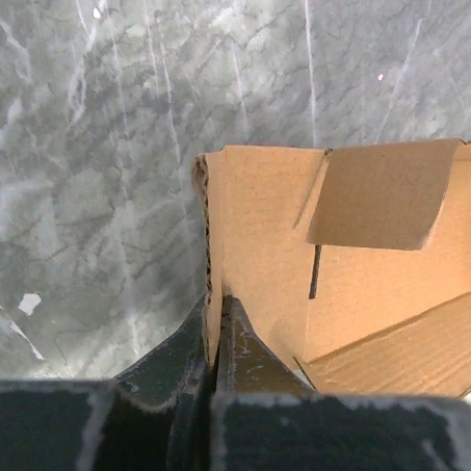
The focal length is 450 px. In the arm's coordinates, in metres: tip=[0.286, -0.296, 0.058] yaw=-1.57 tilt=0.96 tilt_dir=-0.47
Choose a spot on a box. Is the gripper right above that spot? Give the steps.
Box: at (454, 250)
Spot straight below the gripper: (167, 287)
Offset right in the image: about 0.167 m
Offset up in the image: about 0.013 m
Image right, in the arm's axes = (cos(yaw), sin(yaw)) = (cos(-1.57), sin(-1.57)) = (0.001, -1.000)
Image up, in the arm's axes = (-sin(yaw), cos(yaw)) = (1.000, 0.001)
Move = offset right * image right + offset up * image up = 0.167 * (0.001, -1.000) + 0.013 * (1.000, 0.001) = (0.013, -0.167) m
Target = tip + move = (0.286, -0.296) + (0.013, -0.167) = (0.299, -0.463) m
Length of the move = sqrt(0.013^2 + (-0.167)^2) = 0.168 m
Lined up (within 0.02 m)? 0.168 >= 0.02, so no
